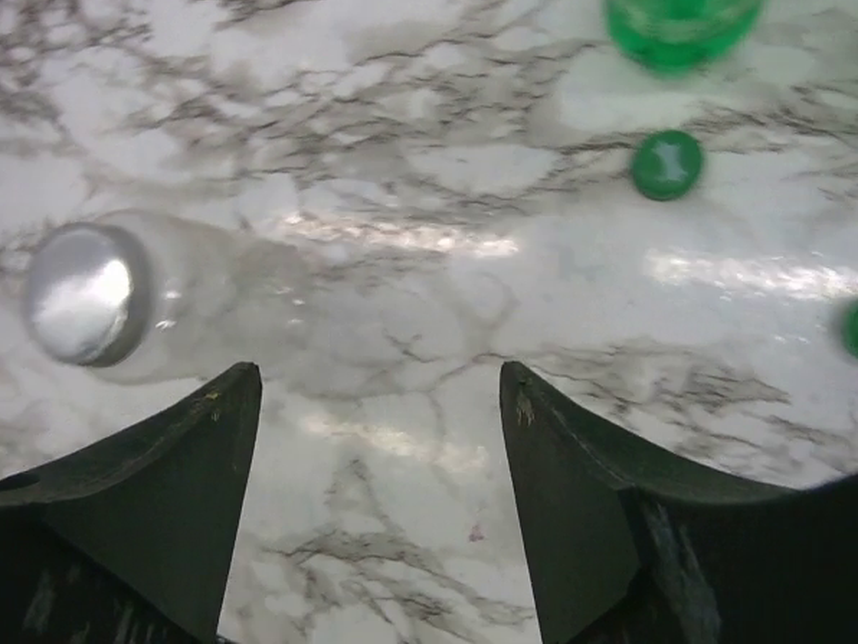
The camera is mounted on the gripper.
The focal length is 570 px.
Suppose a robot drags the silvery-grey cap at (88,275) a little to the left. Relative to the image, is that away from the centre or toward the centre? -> away from the centre
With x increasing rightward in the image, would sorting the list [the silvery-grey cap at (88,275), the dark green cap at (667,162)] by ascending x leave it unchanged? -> yes
